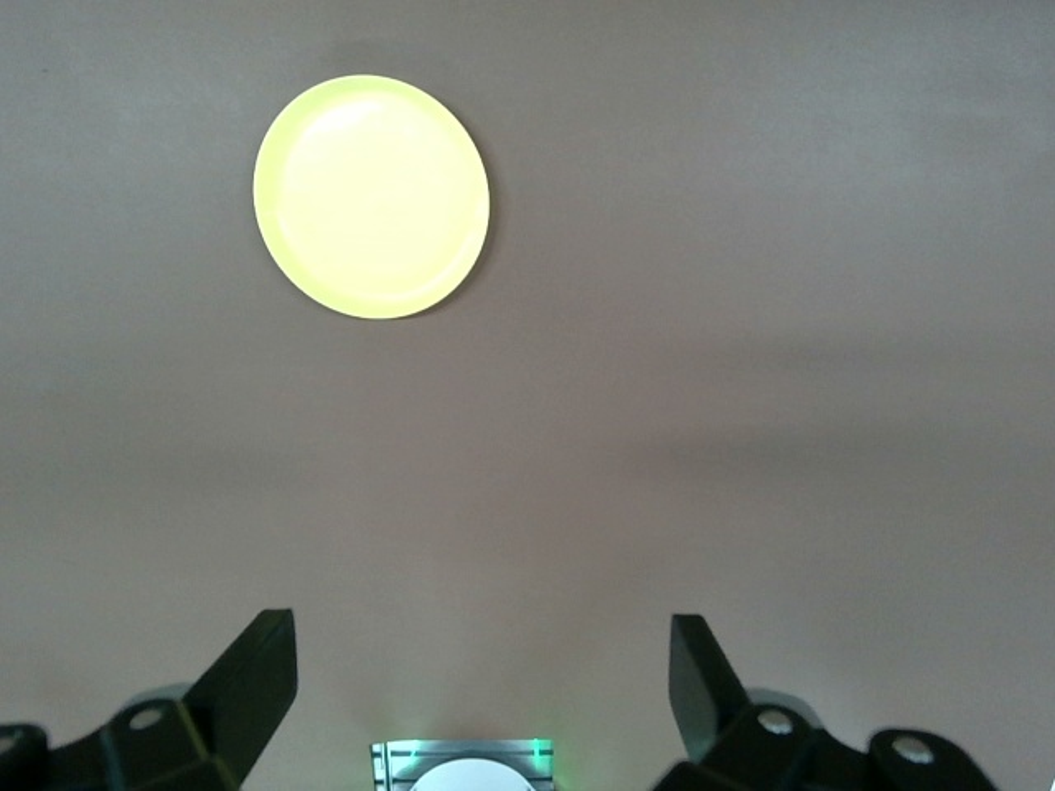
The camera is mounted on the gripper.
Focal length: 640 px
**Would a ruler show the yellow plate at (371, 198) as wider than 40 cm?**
No

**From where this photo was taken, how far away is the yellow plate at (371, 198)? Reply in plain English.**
The distance between the lens and the yellow plate at (371, 198) is 51.3 cm.

